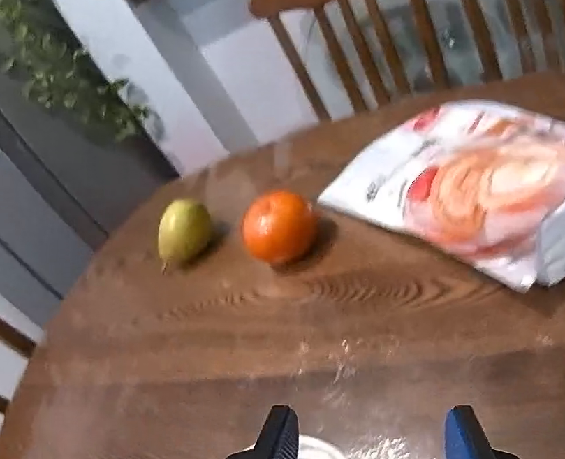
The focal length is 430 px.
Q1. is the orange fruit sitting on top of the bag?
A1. no, it's on the table

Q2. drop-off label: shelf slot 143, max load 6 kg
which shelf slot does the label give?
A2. slot 143

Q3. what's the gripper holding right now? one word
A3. nothing

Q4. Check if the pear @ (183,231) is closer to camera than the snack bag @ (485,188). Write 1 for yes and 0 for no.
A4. 0

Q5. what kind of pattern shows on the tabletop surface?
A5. dark wavy wood grain

